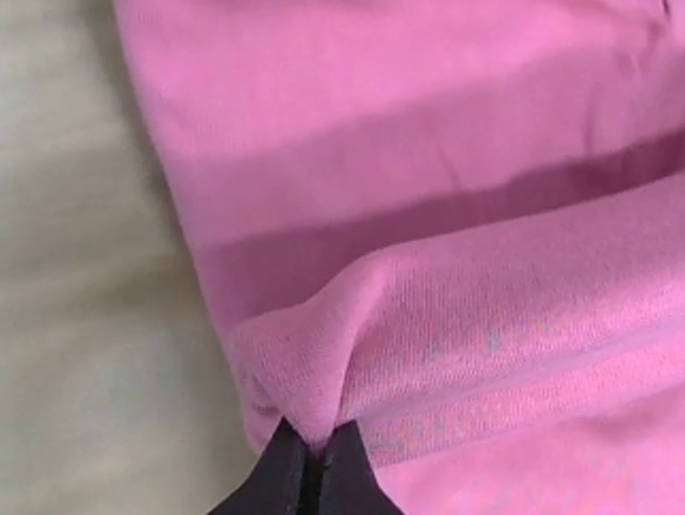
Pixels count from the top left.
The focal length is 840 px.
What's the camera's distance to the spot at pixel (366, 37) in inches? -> 7.9
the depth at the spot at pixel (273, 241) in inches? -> 7.9
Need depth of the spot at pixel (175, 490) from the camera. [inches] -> 8.4
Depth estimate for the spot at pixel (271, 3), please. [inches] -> 7.5
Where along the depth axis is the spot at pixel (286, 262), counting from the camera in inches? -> 7.9
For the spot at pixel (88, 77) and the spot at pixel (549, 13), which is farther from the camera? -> spot at pixel (549, 13)
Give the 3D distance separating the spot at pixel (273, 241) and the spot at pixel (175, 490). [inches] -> 2.8
